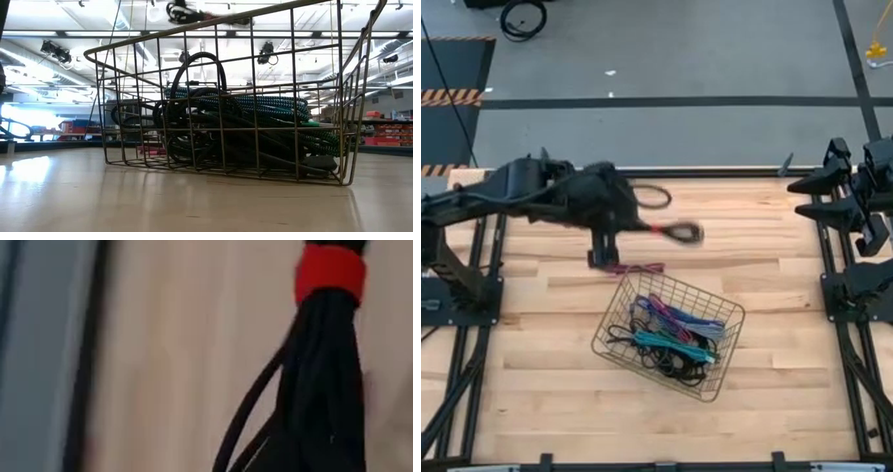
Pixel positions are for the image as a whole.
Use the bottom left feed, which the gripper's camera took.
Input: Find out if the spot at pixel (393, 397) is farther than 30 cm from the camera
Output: Yes
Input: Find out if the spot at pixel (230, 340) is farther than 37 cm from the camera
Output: Yes
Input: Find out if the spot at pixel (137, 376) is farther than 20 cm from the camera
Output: Yes
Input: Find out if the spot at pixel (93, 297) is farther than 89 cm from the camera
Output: No
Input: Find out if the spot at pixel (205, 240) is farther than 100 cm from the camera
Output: No
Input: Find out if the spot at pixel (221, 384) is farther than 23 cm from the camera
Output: Yes
